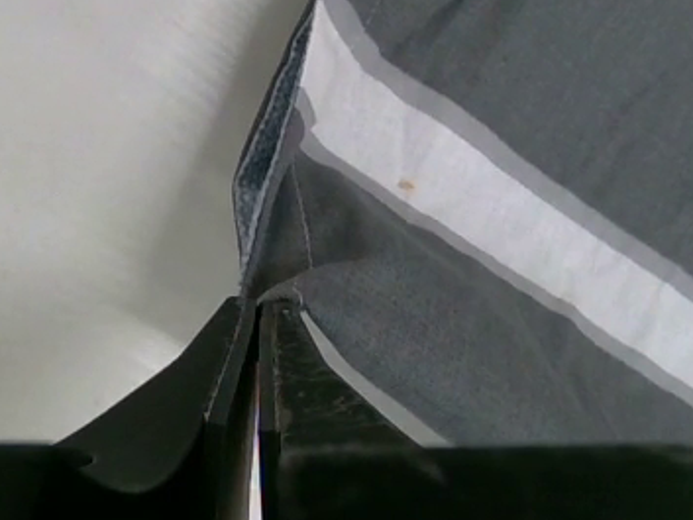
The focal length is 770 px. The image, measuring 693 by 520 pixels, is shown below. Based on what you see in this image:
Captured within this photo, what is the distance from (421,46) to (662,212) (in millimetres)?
94

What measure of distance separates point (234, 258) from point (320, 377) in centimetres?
10.7

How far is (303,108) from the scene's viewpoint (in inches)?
7.98

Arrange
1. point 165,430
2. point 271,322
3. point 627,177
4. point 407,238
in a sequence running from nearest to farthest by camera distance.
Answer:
point 165,430
point 271,322
point 407,238
point 627,177

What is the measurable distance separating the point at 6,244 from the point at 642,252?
0.184 m

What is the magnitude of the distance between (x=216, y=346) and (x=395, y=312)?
103 millimetres

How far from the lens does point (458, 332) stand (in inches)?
8.68

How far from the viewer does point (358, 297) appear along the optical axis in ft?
0.683

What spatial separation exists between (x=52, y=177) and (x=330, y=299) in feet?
0.257

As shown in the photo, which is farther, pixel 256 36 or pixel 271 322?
pixel 256 36

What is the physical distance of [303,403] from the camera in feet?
0.302

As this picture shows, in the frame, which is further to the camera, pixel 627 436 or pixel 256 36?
pixel 627 436

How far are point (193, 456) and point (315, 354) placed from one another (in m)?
0.040

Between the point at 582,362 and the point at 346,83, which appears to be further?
the point at 582,362

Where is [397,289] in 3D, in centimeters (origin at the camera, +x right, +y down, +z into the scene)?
(1.4, 0.8, 21.2)

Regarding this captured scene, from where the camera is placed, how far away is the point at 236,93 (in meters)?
0.201

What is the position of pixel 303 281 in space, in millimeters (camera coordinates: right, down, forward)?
(-12, 6, 202)

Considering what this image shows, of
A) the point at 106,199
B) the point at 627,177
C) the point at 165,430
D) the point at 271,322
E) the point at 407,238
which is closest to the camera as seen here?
the point at 165,430

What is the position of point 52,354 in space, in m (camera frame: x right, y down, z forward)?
(-0.074, 0.024, 0.189)

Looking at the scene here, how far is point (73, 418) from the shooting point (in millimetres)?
192

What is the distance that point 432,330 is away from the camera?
0.711ft

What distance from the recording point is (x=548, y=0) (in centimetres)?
21.8

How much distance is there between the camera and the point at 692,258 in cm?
24.9
